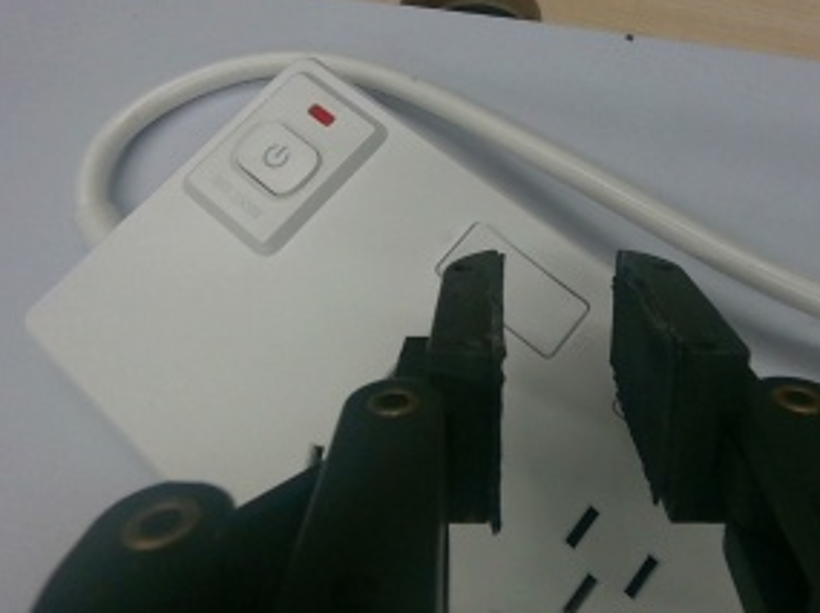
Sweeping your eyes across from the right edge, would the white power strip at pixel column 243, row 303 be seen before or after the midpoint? after
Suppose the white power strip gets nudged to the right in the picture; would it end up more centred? yes
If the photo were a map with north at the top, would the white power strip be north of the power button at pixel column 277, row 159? no
